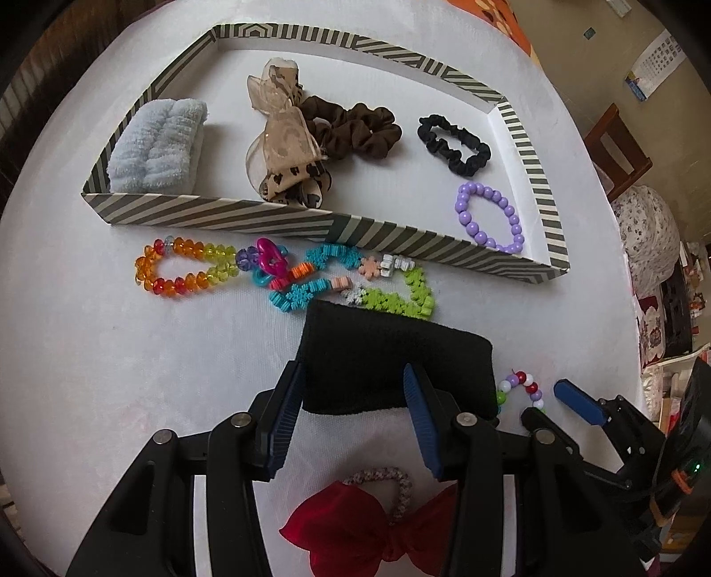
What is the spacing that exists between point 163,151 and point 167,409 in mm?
132

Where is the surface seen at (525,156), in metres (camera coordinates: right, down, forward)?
(0.167, -0.139, 0.206)

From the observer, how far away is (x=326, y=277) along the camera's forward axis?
0.476ft

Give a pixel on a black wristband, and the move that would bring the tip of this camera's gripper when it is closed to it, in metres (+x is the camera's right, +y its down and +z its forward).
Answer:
(391,355), offset (0.016, -0.008, -0.009)

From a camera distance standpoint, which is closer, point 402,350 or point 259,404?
point 259,404

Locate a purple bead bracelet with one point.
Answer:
[489,217]

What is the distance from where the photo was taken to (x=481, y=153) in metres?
0.201

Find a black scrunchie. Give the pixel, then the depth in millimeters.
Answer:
(453, 144), 208 millimeters

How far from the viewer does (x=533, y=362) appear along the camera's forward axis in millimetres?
178

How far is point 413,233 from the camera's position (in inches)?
5.07

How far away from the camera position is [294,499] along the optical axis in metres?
0.114

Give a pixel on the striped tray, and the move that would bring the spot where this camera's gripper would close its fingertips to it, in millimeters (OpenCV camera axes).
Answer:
(276, 219), offset (-37, -71, -10)

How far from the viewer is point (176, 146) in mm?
107

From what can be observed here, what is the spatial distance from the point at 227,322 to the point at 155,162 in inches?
3.61

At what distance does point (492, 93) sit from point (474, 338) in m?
0.283

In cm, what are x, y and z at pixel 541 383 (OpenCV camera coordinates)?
(15.0, 7.0, 17.7)

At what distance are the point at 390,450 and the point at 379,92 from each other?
0.282 meters

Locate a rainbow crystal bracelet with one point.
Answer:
(187, 268)

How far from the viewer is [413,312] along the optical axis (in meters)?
0.151

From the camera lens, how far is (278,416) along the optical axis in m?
0.080

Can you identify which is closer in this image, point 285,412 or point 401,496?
point 285,412

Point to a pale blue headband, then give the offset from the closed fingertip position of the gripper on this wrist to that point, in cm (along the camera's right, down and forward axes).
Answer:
[156, 146], offset (-10.2, -11.3, -3.4)
